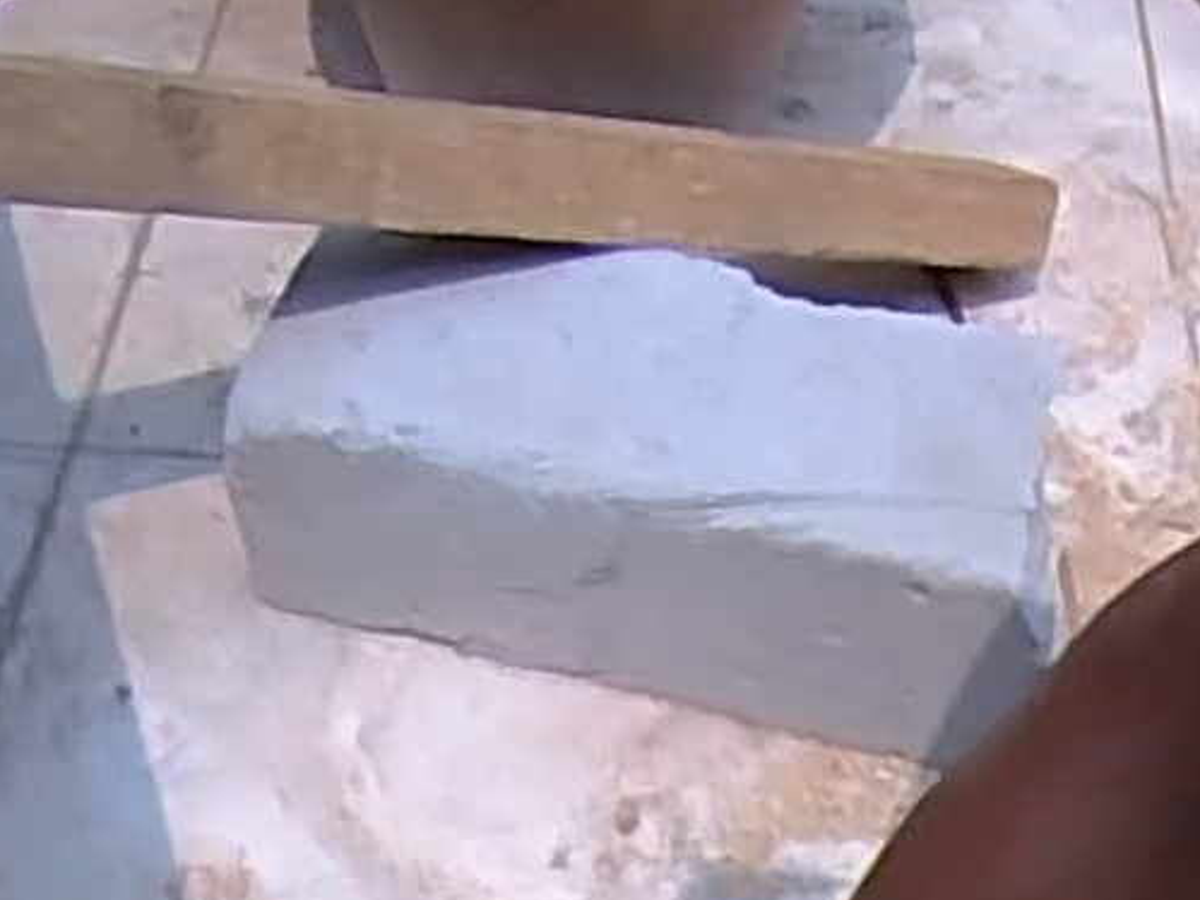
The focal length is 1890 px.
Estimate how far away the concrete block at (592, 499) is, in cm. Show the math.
Edges: (226, 395), (1056, 593)
Physical size ≈ 26.9 cm
Size in pixels = sqrt((1056 - 226)^2 + (593 - 395)^2) = 853 px
Depth = focal length * physical size / size in pixels = 1890 * 26.9 / 853 = 59.6 cm
